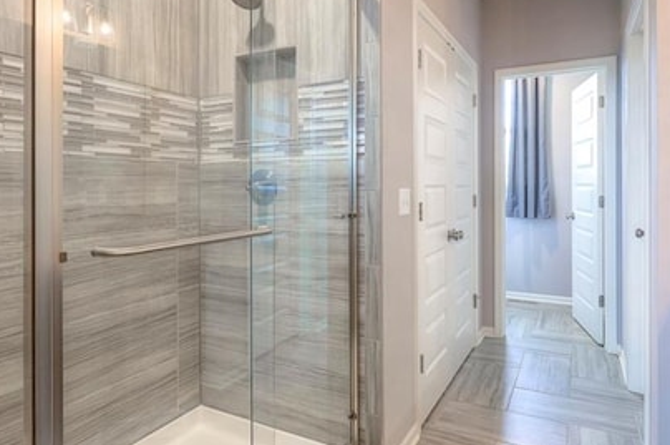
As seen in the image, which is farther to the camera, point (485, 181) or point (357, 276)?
point (485, 181)

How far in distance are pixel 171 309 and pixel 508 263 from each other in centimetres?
367

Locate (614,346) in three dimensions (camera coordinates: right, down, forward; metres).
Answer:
(1.98, 0.86, 3.15)

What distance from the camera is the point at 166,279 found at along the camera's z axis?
2044 mm

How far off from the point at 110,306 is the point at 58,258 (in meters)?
0.98

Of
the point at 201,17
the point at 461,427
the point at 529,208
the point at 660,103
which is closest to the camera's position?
the point at 660,103

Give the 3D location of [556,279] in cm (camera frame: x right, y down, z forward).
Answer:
(223, 56, 444)

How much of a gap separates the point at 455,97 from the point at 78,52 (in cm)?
209

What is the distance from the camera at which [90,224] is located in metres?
1.47

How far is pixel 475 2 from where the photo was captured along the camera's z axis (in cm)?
317

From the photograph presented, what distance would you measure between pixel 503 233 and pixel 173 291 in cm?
249

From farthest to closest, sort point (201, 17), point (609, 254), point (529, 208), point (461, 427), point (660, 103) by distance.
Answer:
point (529, 208) → point (609, 254) → point (461, 427) → point (201, 17) → point (660, 103)

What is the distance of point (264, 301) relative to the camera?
1987 mm

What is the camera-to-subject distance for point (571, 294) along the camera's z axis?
14.4ft

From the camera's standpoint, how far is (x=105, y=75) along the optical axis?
1.69 metres

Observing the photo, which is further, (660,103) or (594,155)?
(594,155)

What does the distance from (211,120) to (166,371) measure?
113 cm

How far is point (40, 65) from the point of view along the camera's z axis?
2.87ft

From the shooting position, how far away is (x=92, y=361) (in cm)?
180

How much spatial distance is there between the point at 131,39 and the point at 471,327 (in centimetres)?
278

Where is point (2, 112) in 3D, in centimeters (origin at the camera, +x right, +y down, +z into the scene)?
(-109, -37, 152)

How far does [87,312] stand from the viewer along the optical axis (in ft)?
5.66

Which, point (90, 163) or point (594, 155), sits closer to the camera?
point (90, 163)
